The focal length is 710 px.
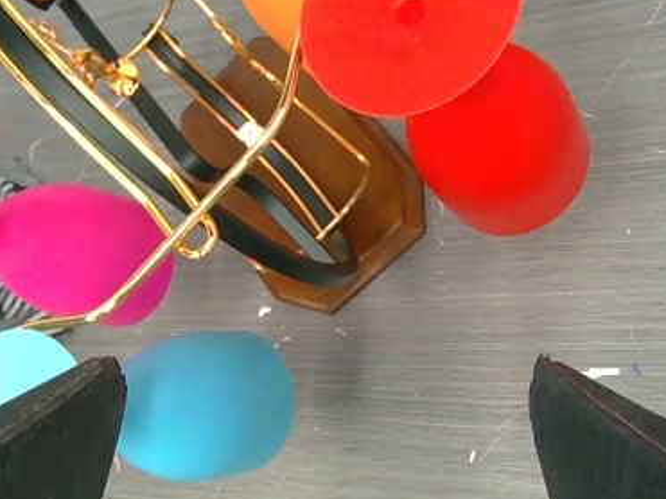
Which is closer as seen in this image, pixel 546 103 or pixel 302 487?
pixel 546 103

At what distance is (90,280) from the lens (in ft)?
1.287

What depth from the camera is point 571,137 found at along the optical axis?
32.4 centimetres

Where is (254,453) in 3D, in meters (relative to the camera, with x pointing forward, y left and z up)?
(0.373, 0.042, -0.110)

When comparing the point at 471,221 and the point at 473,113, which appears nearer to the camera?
the point at 473,113

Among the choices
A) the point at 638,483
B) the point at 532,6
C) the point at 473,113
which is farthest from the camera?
the point at 532,6

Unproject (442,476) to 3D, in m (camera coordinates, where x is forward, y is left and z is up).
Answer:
(0.456, -0.072, -0.150)

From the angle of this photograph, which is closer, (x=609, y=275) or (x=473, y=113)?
(x=473, y=113)

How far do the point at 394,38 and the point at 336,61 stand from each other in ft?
0.066

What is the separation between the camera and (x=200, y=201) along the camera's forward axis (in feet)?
0.866

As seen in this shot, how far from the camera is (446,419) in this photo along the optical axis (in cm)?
46.2

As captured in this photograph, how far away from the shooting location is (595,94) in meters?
0.463

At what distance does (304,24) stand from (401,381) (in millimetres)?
295

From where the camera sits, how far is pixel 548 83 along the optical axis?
1.000ft

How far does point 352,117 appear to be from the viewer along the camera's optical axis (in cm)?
51.5

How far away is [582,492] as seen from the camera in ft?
0.385

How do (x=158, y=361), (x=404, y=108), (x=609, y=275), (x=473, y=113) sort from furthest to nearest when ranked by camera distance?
(x=609, y=275), (x=158, y=361), (x=473, y=113), (x=404, y=108)

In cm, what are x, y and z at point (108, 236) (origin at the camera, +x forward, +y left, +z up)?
(39.8, 12.7, 0.7)

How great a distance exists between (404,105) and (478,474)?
301mm

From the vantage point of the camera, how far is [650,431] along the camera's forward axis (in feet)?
0.326

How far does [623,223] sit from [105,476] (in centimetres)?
38.3

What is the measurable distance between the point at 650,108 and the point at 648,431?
0.397 m

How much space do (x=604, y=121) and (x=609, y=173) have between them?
3.5 centimetres
